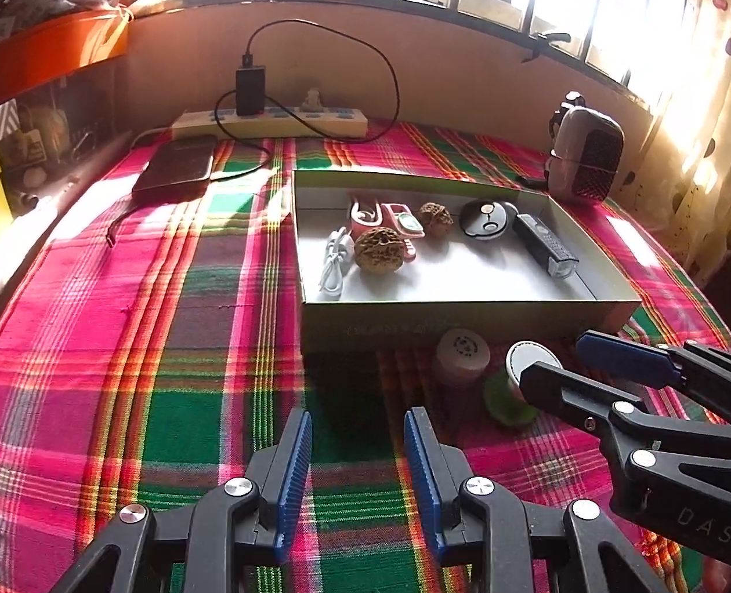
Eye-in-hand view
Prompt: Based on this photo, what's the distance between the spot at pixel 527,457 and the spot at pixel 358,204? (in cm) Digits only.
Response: 20.1

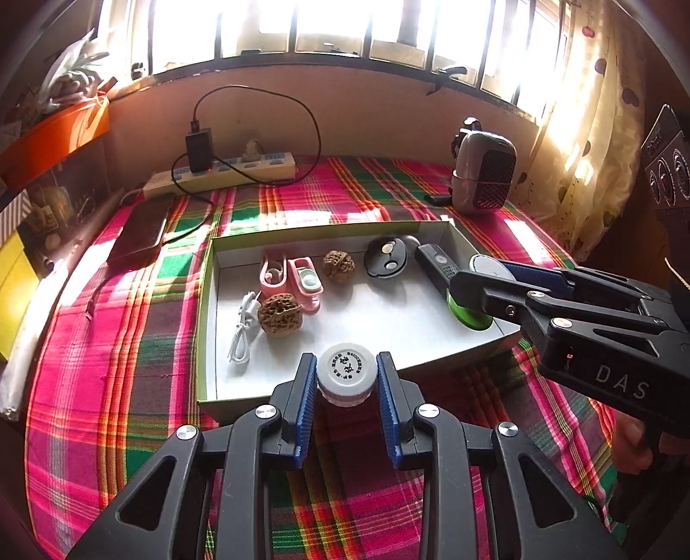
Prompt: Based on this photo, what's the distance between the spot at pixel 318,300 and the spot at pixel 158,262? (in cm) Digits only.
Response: 18.1

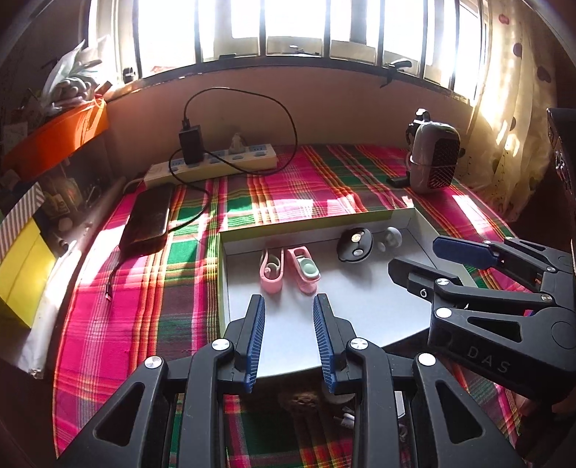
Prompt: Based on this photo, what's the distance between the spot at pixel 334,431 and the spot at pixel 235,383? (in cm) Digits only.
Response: 11.8

